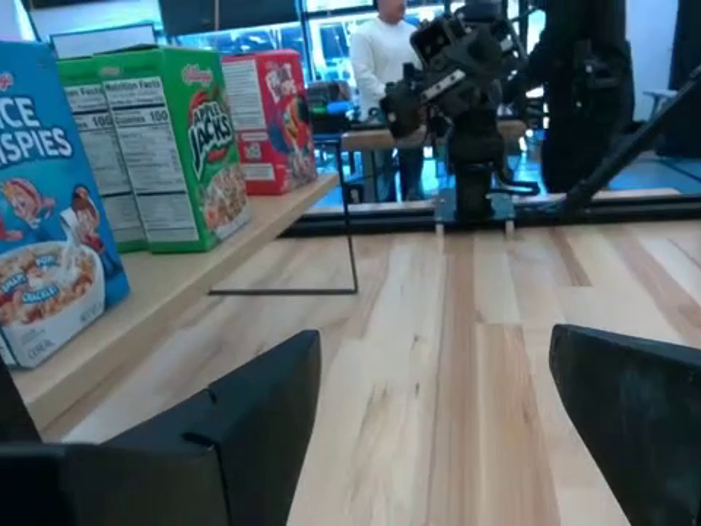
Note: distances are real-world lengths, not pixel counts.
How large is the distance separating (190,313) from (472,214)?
43.2cm

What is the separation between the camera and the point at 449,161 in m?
0.71

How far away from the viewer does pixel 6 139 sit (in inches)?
7.68

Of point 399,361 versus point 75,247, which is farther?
point 399,361

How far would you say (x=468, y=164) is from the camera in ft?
2.34

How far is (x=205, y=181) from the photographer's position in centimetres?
30.9

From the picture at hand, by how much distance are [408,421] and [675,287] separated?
1.153ft

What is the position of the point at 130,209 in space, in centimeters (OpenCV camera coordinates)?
(-14.3, -3.5, 32.1)

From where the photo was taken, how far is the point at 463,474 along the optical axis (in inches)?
11.87

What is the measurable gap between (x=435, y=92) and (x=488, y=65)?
0.07 meters

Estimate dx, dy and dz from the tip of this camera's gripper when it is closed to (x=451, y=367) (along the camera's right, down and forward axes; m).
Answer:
(0.071, 0.073, 0.305)

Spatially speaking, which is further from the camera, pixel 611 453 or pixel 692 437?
pixel 611 453

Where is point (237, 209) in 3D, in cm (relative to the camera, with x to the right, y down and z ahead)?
(-8.1, -3.8, 34.9)

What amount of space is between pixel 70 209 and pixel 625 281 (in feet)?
1.74

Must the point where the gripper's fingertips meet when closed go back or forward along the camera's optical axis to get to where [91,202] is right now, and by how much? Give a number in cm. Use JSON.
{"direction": "forward", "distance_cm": 12.7}

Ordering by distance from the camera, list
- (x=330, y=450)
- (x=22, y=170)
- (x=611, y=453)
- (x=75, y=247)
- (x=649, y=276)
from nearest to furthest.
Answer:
(x=611, y=453) < (x=22, y=170) < (x=75, y=247) < (x=330, y=450) < (x=649, y=276)

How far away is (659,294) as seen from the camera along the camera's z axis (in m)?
0.48

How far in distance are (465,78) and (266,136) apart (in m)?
0.26

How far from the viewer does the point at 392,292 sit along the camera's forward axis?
0.57 meters

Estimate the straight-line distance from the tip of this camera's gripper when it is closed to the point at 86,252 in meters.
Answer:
0.19

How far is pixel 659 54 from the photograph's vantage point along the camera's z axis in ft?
9.23

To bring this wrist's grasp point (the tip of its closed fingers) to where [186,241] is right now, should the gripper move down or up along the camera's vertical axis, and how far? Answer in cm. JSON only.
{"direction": "up", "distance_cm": 3.4}

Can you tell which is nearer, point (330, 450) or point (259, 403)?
point (259, 403)

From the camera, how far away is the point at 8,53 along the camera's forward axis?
198 mm

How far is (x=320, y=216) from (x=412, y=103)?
1.074 feet

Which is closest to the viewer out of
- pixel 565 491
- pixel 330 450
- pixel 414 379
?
pixel 565 491

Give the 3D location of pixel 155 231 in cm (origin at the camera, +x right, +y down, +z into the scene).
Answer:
(-12.4, -2.0, 31.4)
